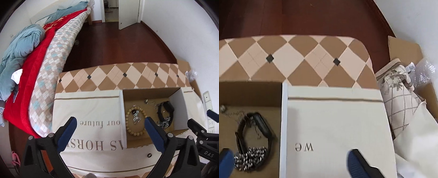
please estimate depth for point x=241, y=174
(A) 14.8 inches
(B) 6.9 inches
B
how far is the open box near x=283, y=138 from the cream printed cloth near x=334, y=127 in real life
(A) 9.2 inches
(B) 20.2 inches
(C) 1.9 inches
(D) 4.2 inches
D
At what distance from the camera does the cream printed cloth near x=334, y=127 appear?
(A) 9.6 inches
(B) 6.4 inches
(C) 4.3 inches
A
Please tell me the depth of the open box near x=283, y=138 as seen from the camera.
(A) 1.6 inches
(B) 3.1 inches
(C) 5.9 inches
C
Point x=296, y=51 — depth?
(A) 4.3 inches
(B) 2.6 inches
(C) 7.0 inches
(D) 11.5 inches
D
Let me check the distance from point x=305, y=155 to point x=347, y=98.
(A) 4.5 inches
(B) 2.3 inches
(C) 3.2 inches
(D) 1.6 inches
A
